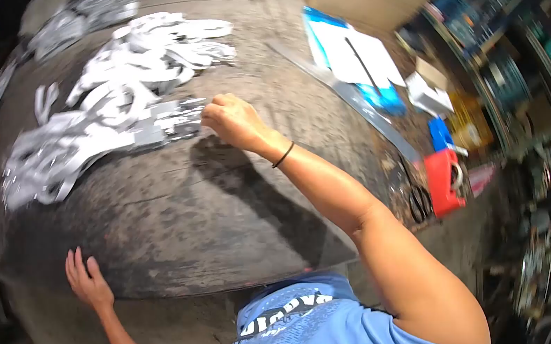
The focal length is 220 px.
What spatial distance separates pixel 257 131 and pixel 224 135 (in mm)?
59

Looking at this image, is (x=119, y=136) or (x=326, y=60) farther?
(x=326, y=60)

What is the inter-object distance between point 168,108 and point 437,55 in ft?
5.24

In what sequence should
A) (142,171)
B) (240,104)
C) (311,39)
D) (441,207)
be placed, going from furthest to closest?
(311,39)
(441,207)
(142,171)
(240,104)

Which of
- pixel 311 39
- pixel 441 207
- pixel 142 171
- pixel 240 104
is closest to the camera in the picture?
pixel 240 104

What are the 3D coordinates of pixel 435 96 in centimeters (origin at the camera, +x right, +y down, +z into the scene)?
(67.6, -32.6, 67.8)

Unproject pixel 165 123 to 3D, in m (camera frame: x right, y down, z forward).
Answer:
(-0.246, -0.109, 0.426)

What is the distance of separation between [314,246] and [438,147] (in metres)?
0.60

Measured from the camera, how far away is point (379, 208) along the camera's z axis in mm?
297

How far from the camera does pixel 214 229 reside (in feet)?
1.33

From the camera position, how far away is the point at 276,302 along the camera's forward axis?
1.134 ft

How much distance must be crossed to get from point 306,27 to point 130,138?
687 mm

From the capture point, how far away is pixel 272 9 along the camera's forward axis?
0.67 metres

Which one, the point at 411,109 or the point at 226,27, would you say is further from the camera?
the point at 411,109

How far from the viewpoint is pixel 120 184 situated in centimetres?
37.6

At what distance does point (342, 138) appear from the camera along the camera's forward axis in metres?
0.55

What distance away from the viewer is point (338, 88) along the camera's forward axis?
608mm

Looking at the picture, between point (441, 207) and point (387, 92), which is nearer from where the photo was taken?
point (441, 207)

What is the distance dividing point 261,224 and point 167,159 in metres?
0.24

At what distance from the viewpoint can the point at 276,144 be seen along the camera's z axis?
13.77 inches

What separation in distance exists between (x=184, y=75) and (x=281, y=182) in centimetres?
35.9

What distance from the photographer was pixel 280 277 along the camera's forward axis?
402mm

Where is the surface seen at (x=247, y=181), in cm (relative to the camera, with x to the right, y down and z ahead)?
(-5.9, 2.0, 45.3)
